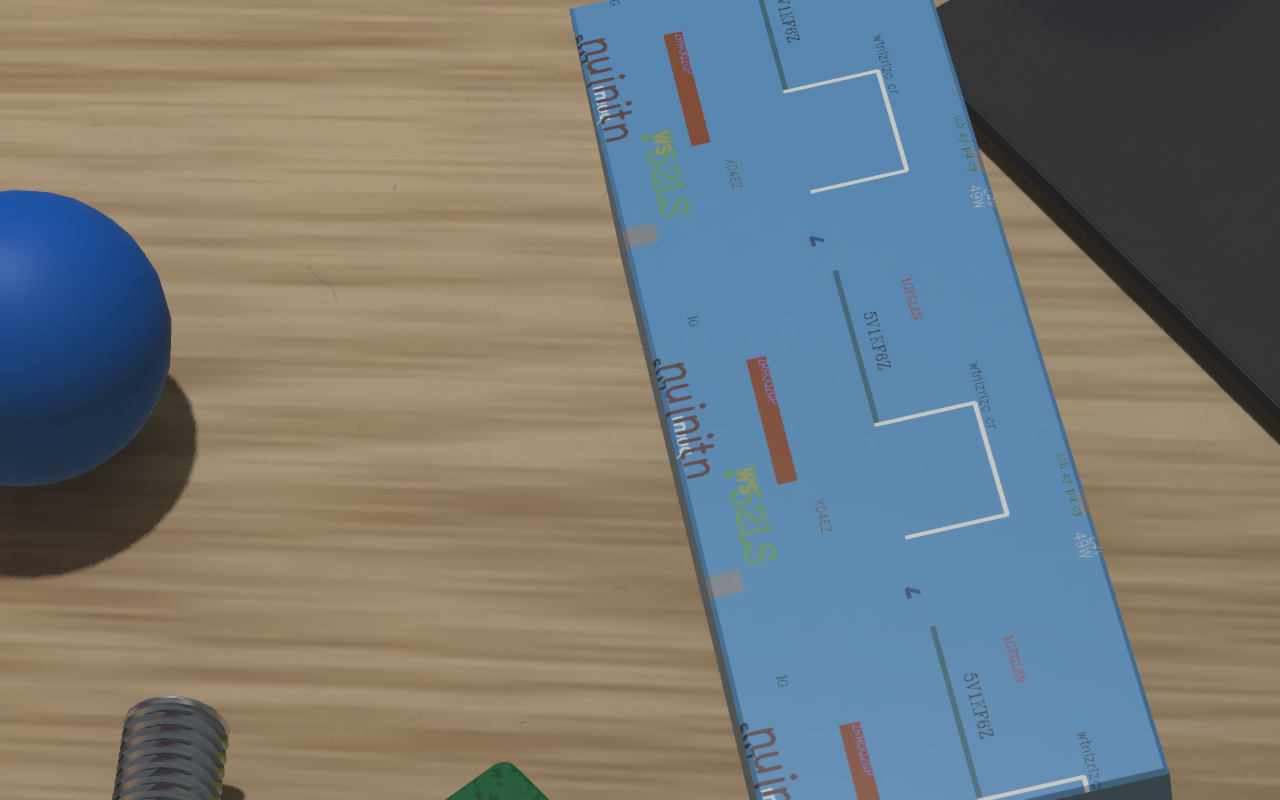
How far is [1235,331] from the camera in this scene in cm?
97.2

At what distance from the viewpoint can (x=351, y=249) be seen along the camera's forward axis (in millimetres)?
1028

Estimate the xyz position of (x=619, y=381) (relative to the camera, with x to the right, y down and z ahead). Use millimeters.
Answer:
(-4, -4, 996)

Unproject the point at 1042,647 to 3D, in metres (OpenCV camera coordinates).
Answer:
(0.066, 0.041, 0.850)

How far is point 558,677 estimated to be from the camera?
0.952 meters

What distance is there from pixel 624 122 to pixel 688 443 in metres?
0.078

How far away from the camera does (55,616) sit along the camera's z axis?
3.208ft

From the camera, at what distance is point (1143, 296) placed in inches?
38.83

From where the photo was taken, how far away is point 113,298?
3.171 feet

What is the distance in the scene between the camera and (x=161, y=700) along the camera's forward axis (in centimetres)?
93.0

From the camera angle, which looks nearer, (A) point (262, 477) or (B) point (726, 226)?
(B) point (726, 226)

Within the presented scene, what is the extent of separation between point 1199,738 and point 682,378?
0.116m

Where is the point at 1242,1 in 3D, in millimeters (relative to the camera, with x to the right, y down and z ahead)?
(120, -79, 1027)

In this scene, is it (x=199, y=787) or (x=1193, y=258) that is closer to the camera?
(x=199, y=787)

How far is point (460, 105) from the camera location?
1.049 meters

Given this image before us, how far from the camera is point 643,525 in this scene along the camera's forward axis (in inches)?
38.29

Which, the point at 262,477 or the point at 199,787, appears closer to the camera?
the point at 199,787

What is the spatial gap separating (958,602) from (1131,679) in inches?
1.32

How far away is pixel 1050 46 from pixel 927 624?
204 mm

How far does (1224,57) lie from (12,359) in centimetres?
24.7

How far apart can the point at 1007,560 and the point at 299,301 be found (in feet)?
0.687
